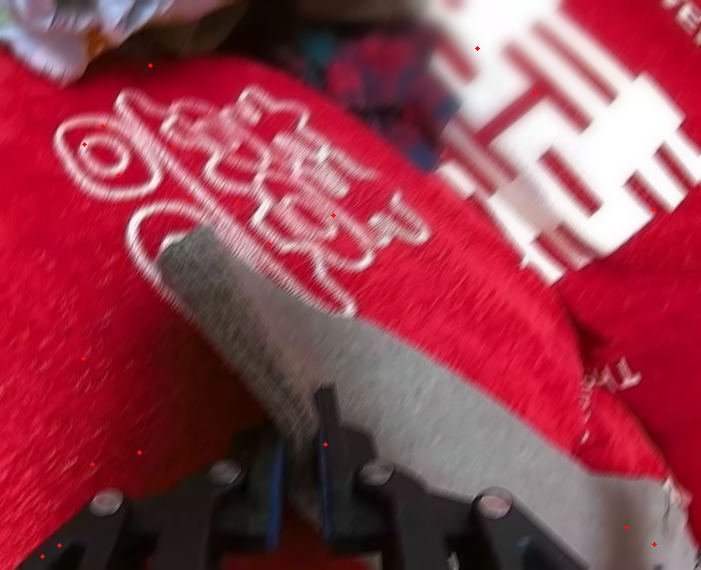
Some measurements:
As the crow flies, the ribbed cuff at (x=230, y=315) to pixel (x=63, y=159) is 145 millimetres.
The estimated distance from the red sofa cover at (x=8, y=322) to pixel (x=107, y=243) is 54 millimetres.
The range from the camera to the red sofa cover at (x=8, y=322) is 96 millimetres.
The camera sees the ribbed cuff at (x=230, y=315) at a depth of 85 millimetres.
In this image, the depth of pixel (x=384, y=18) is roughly 280 millimetres.
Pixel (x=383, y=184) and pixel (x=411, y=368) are 135 millimetres apart.
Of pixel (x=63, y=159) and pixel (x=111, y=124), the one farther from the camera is pixel (x=111, y=124).
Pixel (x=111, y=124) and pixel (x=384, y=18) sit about 247 millimetres from each other.
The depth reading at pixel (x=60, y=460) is 85 millimetres.
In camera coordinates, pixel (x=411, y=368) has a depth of 159 millimetres.
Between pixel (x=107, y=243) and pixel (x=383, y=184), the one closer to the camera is pixel (x=107, y=243).
